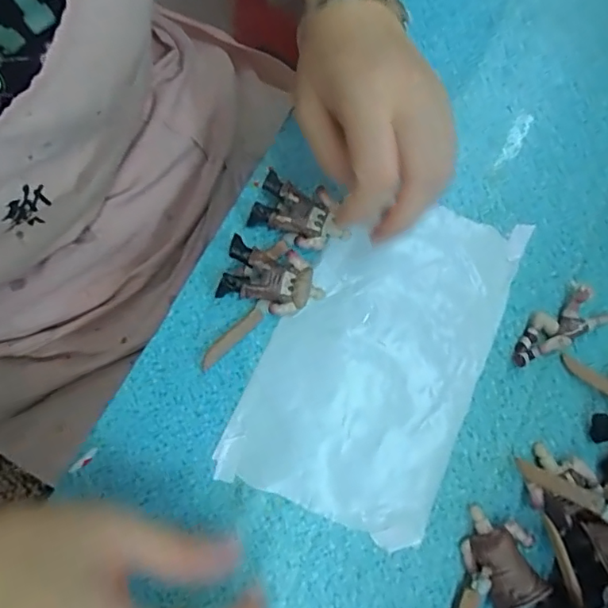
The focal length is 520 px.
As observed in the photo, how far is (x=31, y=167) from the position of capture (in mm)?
266

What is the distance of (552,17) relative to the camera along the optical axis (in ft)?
1.224

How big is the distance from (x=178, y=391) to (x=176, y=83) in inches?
9.81

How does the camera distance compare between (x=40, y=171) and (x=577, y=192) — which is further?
(x=577, y=192)

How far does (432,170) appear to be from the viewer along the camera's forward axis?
0.235m

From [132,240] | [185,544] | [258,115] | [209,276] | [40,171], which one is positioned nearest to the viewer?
[185,544]

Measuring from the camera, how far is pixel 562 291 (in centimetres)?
31.9

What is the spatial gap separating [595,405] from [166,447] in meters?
0.247

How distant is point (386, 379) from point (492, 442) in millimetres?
69

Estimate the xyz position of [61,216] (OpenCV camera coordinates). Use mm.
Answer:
(-152, -55, 331)

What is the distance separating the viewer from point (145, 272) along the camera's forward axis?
410 millimetres

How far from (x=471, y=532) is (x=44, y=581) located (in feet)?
0.669

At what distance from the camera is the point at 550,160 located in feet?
1.119

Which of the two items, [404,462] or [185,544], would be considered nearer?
[185,544]

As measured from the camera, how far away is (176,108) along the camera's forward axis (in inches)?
15.89

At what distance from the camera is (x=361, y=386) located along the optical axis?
30.4 cm

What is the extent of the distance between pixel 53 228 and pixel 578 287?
32.2cm

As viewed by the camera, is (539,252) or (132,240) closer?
(539,252)

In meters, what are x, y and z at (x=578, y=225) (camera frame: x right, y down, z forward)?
(0.178, -0.051, 0.332)

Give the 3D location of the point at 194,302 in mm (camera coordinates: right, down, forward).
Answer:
(-65, -1, 311)

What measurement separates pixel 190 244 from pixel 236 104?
0.451ft

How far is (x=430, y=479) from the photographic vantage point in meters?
0.289

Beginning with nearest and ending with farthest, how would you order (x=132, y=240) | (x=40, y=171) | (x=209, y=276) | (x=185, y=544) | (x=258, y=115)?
(x=185, y=544) < (x=40, y=171) < (x=209, y=276) < (x=132, y=240) < (x=258, y=115)
